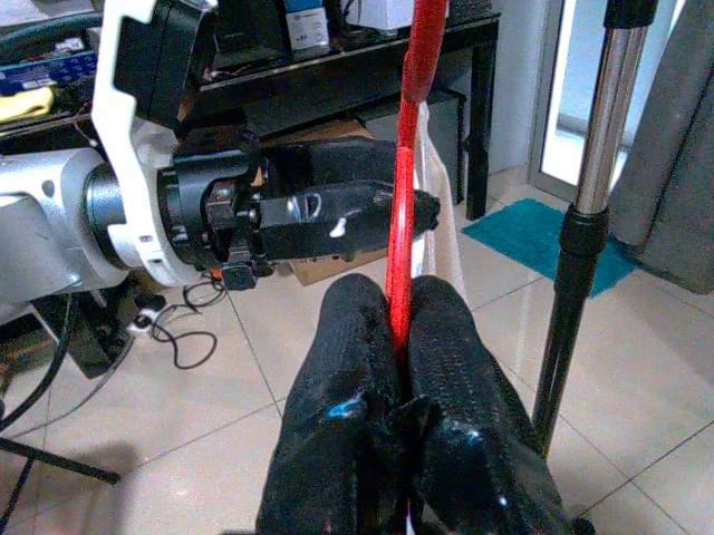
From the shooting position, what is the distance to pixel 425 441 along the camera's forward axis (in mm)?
60

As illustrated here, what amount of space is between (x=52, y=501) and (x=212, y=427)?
0.356 meters

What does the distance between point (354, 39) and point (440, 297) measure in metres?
1.231

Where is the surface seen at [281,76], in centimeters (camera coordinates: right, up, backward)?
(-17.0, 43.7, -105.2)

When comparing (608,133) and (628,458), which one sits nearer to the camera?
(608,133)

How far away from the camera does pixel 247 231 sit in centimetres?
16.6

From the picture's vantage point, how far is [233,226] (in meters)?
0.167

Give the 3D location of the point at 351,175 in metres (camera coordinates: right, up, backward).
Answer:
(-0.001, 0.037, -0.192)

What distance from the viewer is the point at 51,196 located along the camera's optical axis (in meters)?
0.166

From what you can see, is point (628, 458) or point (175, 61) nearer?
point (175, 61)

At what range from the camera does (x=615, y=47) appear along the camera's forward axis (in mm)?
266

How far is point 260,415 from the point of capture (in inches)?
40.89

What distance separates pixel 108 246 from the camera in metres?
0.181

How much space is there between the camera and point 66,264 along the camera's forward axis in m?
0.179

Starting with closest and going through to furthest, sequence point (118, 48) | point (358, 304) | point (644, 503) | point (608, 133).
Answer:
1. point (358, 304)
2. point (118, 48)
3. point (608, 133)
4. point (644, 503)

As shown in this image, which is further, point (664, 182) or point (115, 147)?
point (664, 182)

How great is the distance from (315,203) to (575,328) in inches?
13.64

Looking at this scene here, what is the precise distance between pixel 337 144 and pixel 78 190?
103 millimetres

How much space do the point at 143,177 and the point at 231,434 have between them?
38.45 inches

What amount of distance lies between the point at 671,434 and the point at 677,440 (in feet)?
0.050

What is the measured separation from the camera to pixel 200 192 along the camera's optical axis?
164 millimetres

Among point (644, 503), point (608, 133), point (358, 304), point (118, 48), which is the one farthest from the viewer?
point (644, 503)

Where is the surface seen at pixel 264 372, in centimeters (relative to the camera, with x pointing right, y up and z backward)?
(-22.8, -28.8, -114.2)
